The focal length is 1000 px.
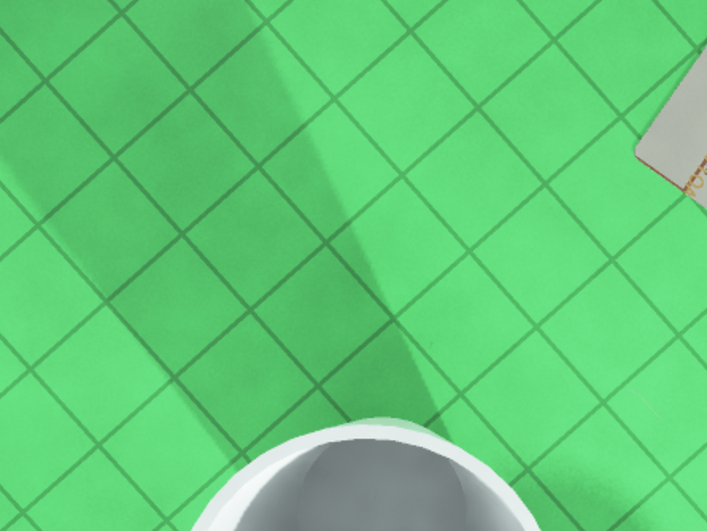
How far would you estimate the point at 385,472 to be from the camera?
314 mm

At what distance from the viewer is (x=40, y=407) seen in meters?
0.33

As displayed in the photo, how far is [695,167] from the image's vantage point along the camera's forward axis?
31.2 centimetres

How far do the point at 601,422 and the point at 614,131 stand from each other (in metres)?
0.09

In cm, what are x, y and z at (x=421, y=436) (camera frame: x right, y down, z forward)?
(1.5, 3.7, 21.3)

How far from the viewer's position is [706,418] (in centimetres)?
31.1

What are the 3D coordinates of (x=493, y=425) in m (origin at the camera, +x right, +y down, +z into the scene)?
(0.045, 0.051, 0.316)

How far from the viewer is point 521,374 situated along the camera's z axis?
31.5 centimetres

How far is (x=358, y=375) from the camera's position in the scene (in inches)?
12.54

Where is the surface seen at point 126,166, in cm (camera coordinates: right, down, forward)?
(-7.2, -3.1, 32.4)

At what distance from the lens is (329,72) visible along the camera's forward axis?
1.052ft

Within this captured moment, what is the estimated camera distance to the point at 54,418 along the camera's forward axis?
0.32 metres

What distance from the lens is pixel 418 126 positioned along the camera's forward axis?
0.32 metres
